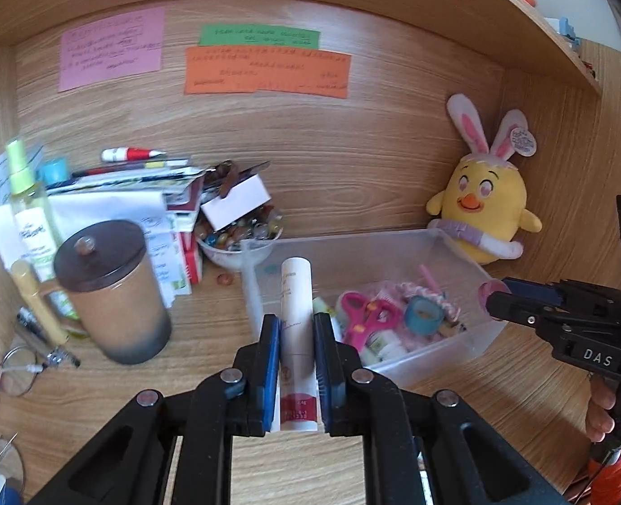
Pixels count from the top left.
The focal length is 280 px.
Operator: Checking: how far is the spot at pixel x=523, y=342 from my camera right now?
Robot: Somewhere near 0.279 metres.
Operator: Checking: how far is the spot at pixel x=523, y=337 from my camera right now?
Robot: Somewhere near 0.287 metres.
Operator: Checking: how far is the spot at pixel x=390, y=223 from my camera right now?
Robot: Somewhere near 0.479 metres.
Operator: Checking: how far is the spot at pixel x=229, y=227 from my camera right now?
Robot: Somewhere near 0.310 metres.
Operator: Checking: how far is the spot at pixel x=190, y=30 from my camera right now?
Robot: Somewhere near 0.221 metres.
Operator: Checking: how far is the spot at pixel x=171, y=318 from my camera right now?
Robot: Somewhere near 0.270 metres.
